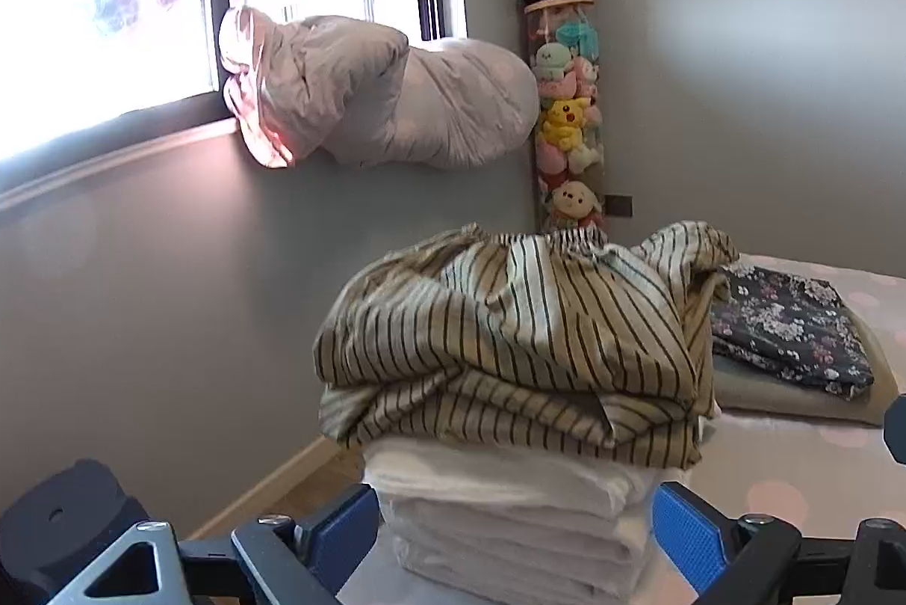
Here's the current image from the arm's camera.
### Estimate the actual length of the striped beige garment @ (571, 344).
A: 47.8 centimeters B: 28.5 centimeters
B

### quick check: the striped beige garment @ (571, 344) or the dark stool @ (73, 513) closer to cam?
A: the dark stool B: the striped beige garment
B

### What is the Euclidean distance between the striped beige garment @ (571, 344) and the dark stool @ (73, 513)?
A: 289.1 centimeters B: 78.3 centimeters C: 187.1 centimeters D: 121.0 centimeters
B

